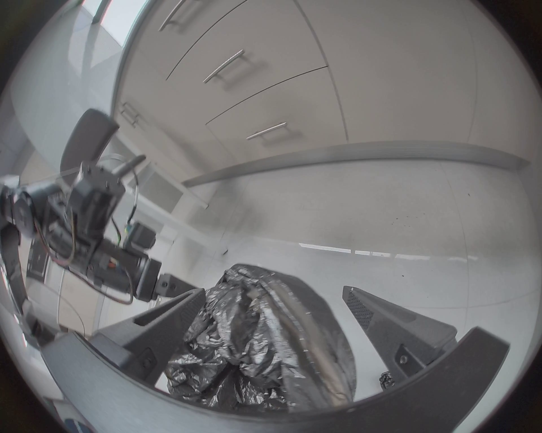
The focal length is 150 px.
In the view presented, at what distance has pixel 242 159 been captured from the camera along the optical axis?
0.60 m

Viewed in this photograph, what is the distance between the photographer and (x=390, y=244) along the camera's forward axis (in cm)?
29.5

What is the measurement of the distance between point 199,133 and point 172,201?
789 mm

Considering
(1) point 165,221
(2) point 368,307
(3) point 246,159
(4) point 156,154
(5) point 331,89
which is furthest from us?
(4) point 156,154

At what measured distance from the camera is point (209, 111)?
410 millimetres

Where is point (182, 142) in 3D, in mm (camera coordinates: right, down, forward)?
(-431, -361, 589)

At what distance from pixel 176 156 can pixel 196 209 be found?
0.34m

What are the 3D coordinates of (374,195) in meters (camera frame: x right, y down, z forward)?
(0.305, -0.063, 0.378)

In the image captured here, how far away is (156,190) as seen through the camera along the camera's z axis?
947 mm

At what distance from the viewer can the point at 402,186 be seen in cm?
34.2

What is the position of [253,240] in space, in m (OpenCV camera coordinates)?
(-0.064, 0.083, 0.507)

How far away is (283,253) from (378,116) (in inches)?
18.11

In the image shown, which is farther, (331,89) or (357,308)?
(331,89)

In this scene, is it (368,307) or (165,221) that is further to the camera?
(165,221)

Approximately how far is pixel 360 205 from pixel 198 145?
69.6 centimetres

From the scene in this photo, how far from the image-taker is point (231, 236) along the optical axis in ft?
1.89

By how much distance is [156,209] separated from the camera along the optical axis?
337mm

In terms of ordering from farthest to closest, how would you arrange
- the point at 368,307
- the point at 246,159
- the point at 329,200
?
the point at 246,159 → the point at 329,200 → the point at 368,307

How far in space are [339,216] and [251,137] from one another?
0.38 meters

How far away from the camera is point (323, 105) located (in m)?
0.31

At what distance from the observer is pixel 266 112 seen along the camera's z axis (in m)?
0.38

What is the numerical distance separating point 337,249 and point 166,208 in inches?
48.86

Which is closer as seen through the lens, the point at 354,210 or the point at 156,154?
the point at 354,210
